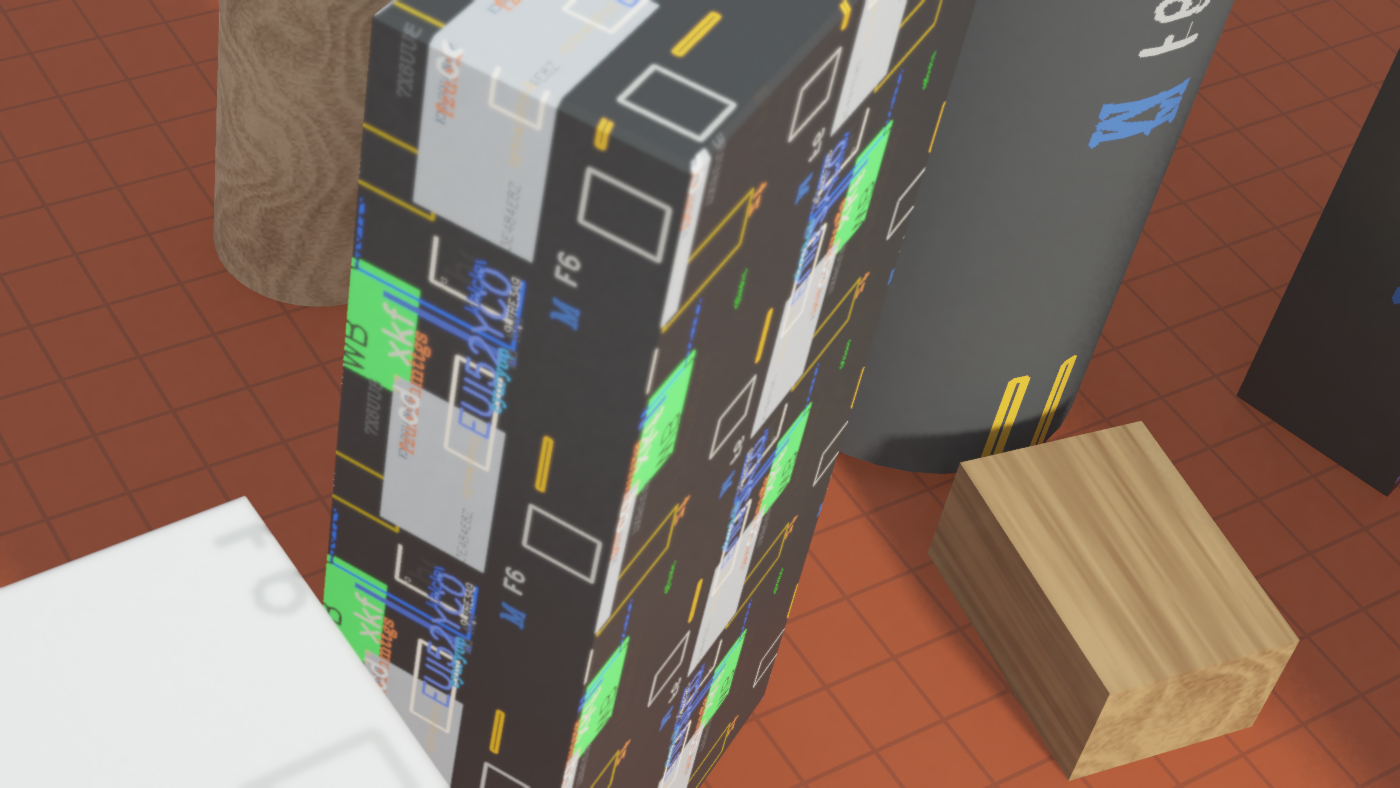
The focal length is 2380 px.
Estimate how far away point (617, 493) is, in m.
0.27
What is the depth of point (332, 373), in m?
0.45
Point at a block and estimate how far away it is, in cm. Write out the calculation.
Position in the image: (1108, 598)
Edges: (1022, 448), (1202, 740)
Size in pixels = √((1202 − 1022)² + (740 − 448)²) = 343 px
True size ≈ 6.1 cm
Depth = focal length × true size ÷ size in pixels = 2380 × 6.1 ÷ 343 = 42.3 cm
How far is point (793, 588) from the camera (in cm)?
39.2
